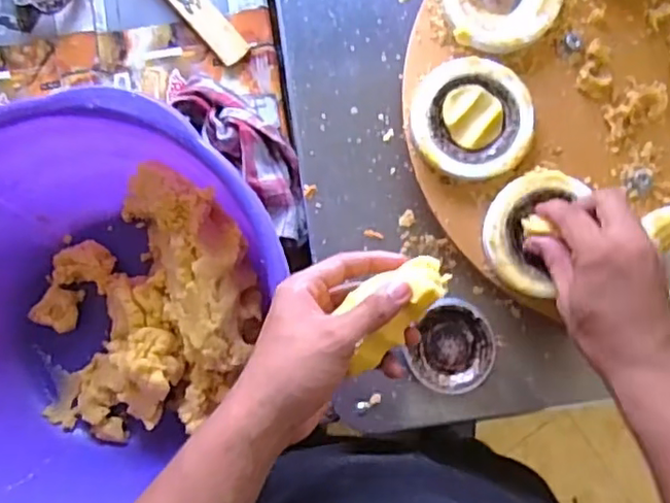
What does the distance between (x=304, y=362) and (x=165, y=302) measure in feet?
0.797

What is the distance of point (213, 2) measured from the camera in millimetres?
674

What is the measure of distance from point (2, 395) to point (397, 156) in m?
0.432

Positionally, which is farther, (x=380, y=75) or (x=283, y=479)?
(x=380, y=75)

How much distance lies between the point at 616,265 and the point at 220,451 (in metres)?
0.282

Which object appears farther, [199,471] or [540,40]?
[540,40]

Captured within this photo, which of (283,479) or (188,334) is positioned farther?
(188,334)

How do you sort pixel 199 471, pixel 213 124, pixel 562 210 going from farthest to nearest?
pixel 213 124 > pixel 562 210 > pixel 199 471

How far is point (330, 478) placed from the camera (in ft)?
1.661

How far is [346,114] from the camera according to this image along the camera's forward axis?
607mm

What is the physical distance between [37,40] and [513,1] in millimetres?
479

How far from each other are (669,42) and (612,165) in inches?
4.59

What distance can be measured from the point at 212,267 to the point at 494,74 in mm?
288

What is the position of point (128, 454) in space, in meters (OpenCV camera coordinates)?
(-0.202, 0.198, 0.628)

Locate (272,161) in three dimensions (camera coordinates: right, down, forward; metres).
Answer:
(-0.060, -0.086, 0.619)

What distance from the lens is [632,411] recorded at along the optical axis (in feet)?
1.389

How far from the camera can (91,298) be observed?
648 millimetres

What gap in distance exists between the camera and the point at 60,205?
62.7 cm

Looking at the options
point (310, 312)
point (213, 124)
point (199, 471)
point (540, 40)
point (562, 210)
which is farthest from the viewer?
point (213, 124)

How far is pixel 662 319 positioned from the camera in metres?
0.433

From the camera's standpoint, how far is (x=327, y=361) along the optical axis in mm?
400

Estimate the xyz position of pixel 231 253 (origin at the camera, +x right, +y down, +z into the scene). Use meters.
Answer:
(-0.091, 0.002, 0.564)

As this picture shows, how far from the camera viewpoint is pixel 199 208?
567 mm
